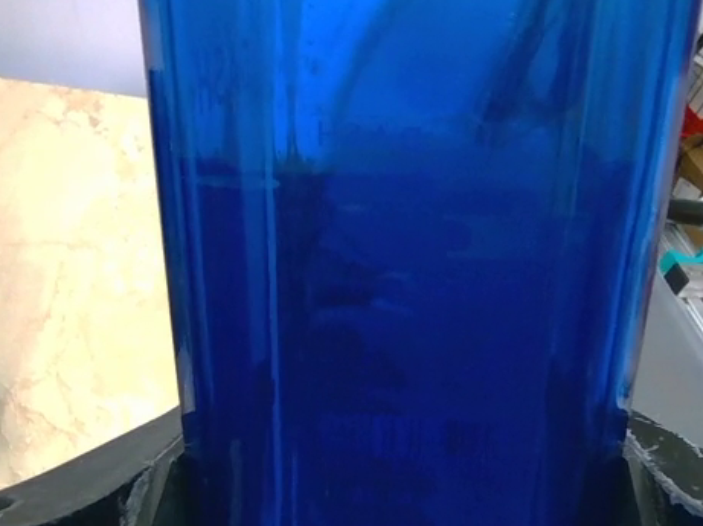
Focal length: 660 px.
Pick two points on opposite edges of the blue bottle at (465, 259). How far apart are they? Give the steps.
Real size ≈ 6.1 cm
Opposite edges: (166, 259), (651, 259)
Size in pixels = 651 − 166 = 485 px
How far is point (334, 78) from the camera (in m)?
0.073
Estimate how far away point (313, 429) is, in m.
0.087
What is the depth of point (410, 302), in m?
0.082
